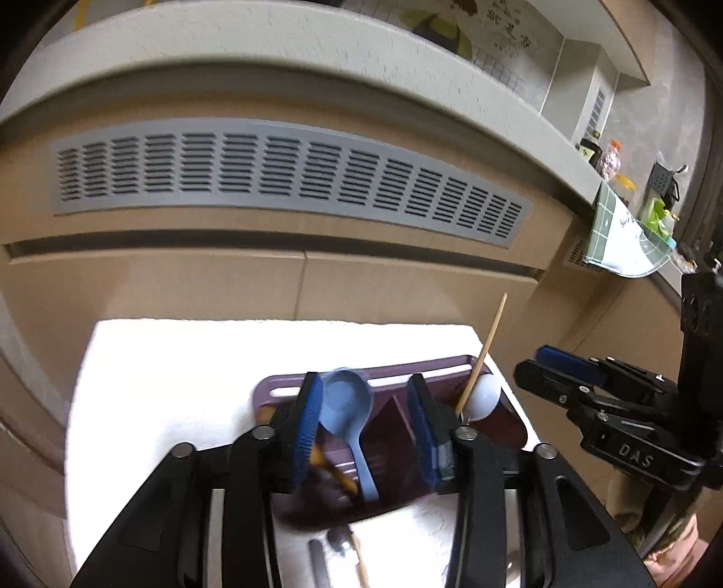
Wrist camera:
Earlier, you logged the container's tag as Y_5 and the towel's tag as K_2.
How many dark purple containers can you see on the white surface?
Just one
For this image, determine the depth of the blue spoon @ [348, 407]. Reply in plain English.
In camera coordinates, the blue spoon @ [348, 407] has a depth of 14.8 cm.
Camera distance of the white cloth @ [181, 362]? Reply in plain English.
The white cloth @ [181, 362] is at a depth of 24.3 cm.
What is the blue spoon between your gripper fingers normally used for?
It is normally used for scooping, stirring or serving food.
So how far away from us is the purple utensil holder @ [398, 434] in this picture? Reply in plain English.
The z-distance from the camera to the purple utensil holder @ [398, 434] is 17.9 cm.
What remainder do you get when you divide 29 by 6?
Dividing 29 by 6 leaves a remainder of 5.
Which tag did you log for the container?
Tag Y_5
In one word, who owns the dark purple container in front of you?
Unknown
